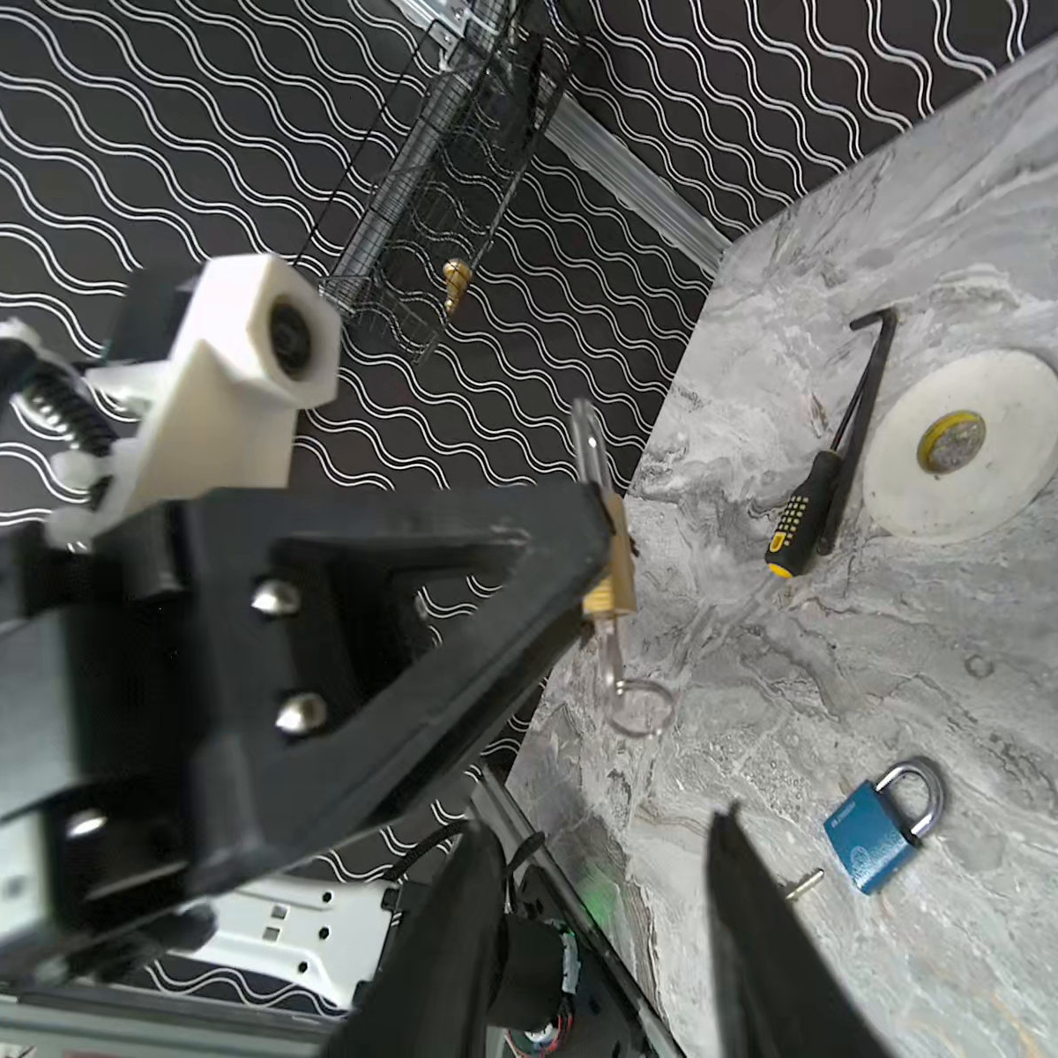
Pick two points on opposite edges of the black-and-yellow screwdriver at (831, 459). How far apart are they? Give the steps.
Actual size ~ 21.9 cm
Edges: (789, 577), (887, 309)
Size in the image = sqrt((887 - 789)**2 + (577 - 309)**2) = 285 px
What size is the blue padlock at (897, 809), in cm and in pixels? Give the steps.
Actual size ~ 6.4 cm
Edges: (842, 862), (938, 772)
Size in the image = sqrt((938 - 842)**2 + (862 - 772)**2) = 132 px
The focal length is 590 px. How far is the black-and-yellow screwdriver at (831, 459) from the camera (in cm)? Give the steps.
Distance from the camera = focal length * actual size / size in the image = 590 * 21.9 / 285 = 45.3 cm
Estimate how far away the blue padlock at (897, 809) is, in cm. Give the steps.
Distance from the camera = focal length * actual size / size in the image = 590 * 6.4 / 132 = 28.6 cm
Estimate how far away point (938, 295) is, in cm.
43.3
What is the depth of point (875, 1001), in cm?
27.2
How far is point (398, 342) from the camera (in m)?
0.682
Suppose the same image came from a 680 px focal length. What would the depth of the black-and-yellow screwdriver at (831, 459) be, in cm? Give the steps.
Distance from the camera = focal length * actual size / size in the image = 680 * 21.9 / 285 = 52.3 cm
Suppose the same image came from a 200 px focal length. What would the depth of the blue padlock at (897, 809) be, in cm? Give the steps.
Distance from the camera = focal length * actual size / size in the image = 200 * 6.4 / 132 = 9.7 cm
